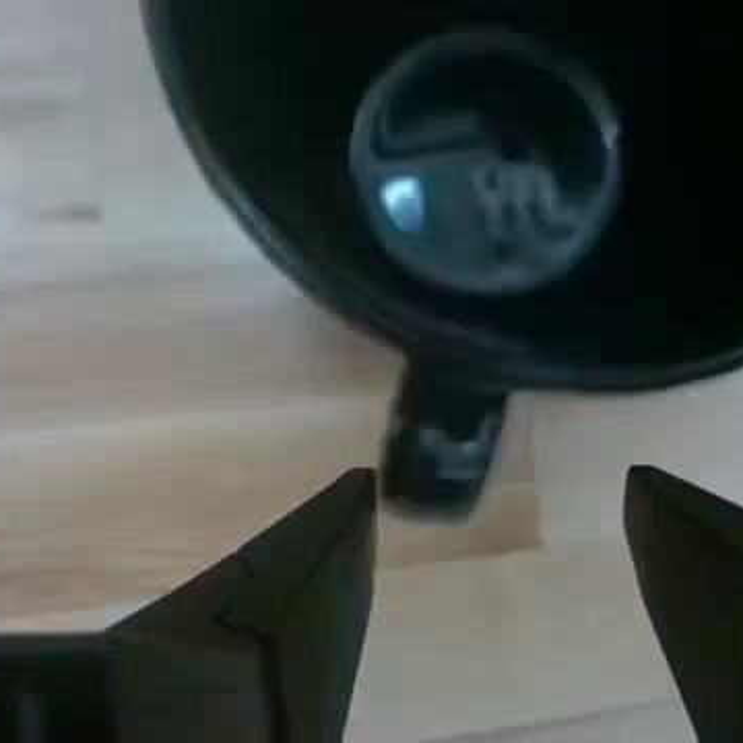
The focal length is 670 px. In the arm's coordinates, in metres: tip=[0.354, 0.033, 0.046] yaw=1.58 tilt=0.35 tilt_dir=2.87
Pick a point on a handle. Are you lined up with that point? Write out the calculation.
Handle: pixel (446, 413)
Spot straight below the gripper: (498, 486)
Offset right in the picture ≈ -0.009 m
Offset up in the picture ≈ 0.013 m
Picture right, in the arm's axes = (cos(yaw), sin(yaw)) = (cos(1.58), sin(1.58)) = (-0.009, 1.000)
Picture up, in the arm's axes = (-sin(yaw), cos(yaw)) = (-1.000, -0.009)
Move = offset right * picture right + offset up * picture up = -0.009 * (-0.009, 1.000) + 0.013 * (-1.000, -0.009) = (-0.013, -0.009) m
Goal = tip + move = (0.354, 0.033) + (-0.013, -0.009) = (0.341, 0.024) m
Length of the move = sqrt((-0.013)^2 + (-0.009)^2) = 0.016 m
Lined up (within 0.02 m)? 0.016 < 0.02, so yes
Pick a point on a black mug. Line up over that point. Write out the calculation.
Black mug: pixel (675, 155)
Spot straight below the gripper: (498, 486)
Offset right in the picture ≈ 0.047 m
Offset up in the picture ≈ 0.067 m
Picture right, in the arm's axes = (cos(yaw), sin(yaw)) = (cos(1.58), sin(1.58)) = (-0.009, 1.000)
Picture up, in the arm's axes = (-sin(yaw), cos(yaw)) = (-1.000, -0.009)
Move = offset right * picture right + offset up * picture up = 0.047 * (-0.009, 1.000) + 0.067 * (-1.000, -0.009) = (-0.067, 0.046) m
Goal = tip + move = (0.354, 0.033) + (-0.067, 0.046) = (0.287, 0.079) m
Length of the move = sqrt((-0.067)^2 + 0.046^2) = 0.081 m
Lined up before the move (within 0.02 m)? 0.081 >= 0.02, so no
